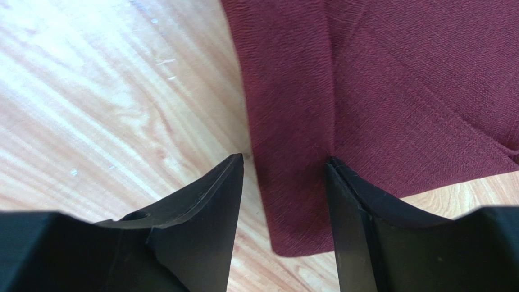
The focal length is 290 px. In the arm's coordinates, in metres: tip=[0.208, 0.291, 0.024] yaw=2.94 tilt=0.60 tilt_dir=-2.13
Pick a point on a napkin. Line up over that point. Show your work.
Napkin: pixel (406, 69)
Where the gripper would land: (282, 161)
Offset right in the picture: about 0.068 m
Offset up in the picture: about 0.045 m
Picture right, in the arm's axes = (cos(yaw), sin(yaw)) = (cos(2.94), sin(2.94)) = (-0.980, 0.200)
Picture up, in the arm's axes = (-sin(yaw), cos(yaw)) = (-0.200, -0.980)
Move = offset right * picture right + offset up * picture up = 0.068 * (-0.980, 0.200) + 0.045 * (-0.200, -0.980) = (-0.076, -0.030) m
Goal = tip + move = (0.208, 0.291) + (-0.076, -0.030) = (0.132, 0.261) m
Length of the move = sqrt((-0.076)^2 + (-0.030)^2) = 0.082 m
Lined up to begin with (within 0.02 m)? 0.082 >= 0.02, so no
